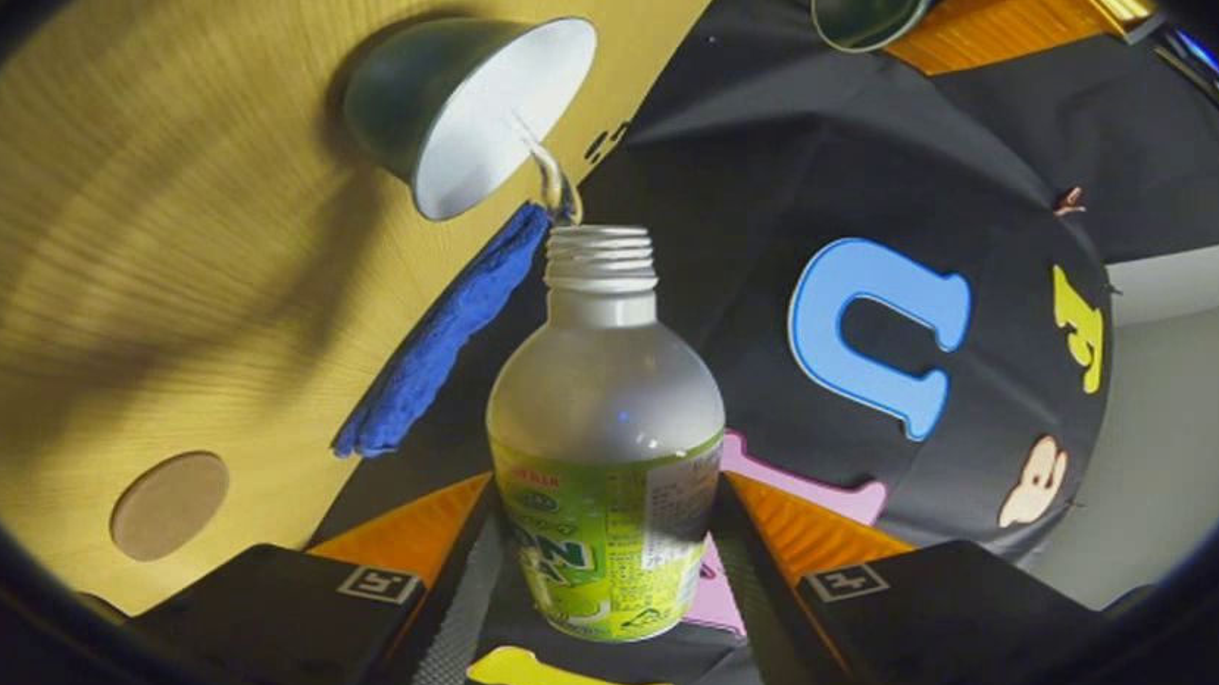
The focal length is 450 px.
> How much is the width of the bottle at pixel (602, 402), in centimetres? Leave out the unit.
6.1
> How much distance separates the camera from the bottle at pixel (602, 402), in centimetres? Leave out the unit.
10.1
